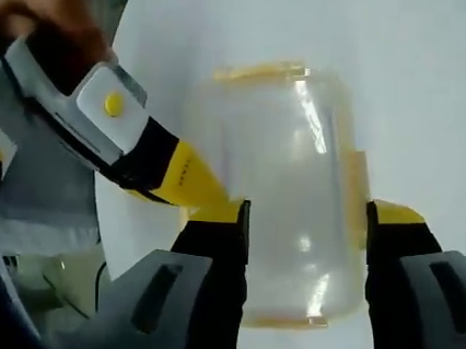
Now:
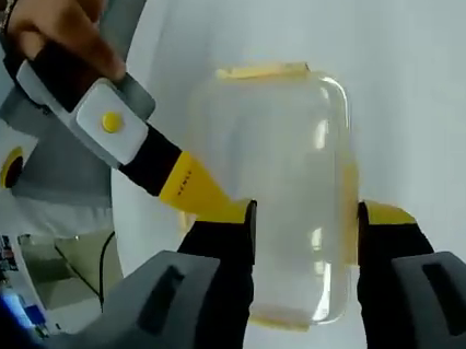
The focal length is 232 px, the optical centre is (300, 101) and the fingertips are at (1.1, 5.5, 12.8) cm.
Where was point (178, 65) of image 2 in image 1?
[160, 73]
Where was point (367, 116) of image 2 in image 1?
[359, 114]
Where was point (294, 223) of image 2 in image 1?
[291, 223]
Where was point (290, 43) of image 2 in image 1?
[270, 45]
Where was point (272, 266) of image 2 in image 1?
[264, 267]
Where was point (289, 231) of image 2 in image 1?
[285, 231]
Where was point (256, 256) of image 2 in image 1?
[249, 256]
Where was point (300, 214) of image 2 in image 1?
[297, 214]
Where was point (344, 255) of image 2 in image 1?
[348, 254]
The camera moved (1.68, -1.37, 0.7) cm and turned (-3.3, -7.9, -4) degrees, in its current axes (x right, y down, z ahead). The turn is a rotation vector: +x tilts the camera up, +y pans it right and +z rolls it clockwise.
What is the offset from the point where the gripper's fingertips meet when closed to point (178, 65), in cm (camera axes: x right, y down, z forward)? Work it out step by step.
In image 1: (160, 73)
Lens distortion: too large to triangulate
Estimated depth ~ 24.6 cm
Right of the camera ~ -14.5 cm
Down from the camera ~ -4.4 cm
From the fingertips = (right, down, depth) - fingertips = (-14.5, -4.4, 24.6) - (1.1, 5.5, 12.8) = (-15.6, -9.9, 11.8) cm
Is that point where the fingertips would close? no
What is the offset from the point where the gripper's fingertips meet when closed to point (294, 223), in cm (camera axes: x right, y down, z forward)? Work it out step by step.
In image 1: (291, 223)
Lens distortion: large, but it has little effect on this depth
Corrected for the turn = (291, 223) rotated by (3.3, 7.9, 4) degrees = (315, 207)
Disparity in x = 315 - 294 = 21 px
Pixels from centre = 315 - 300 = 15 px
Depth = (focal length * move right - pixels from centre * move ahead) / disparity = (232 * 1.68 - 15 * 0.7) / 21 = (389.76 - 10.5) / 21 = 379.26 / 21 = 18.1 cm
Right of the camera ~ -0.5 cm
Down from the camera ~ 10.6 cm
From the fingertips = (right, down, depth) - fingertips = (-0.5, 10.6, 18.1) - (1.1, 5.5, 12.8) = (-1.6, 5.1, 5.3) cm
Is that point where the fingertips would close? no
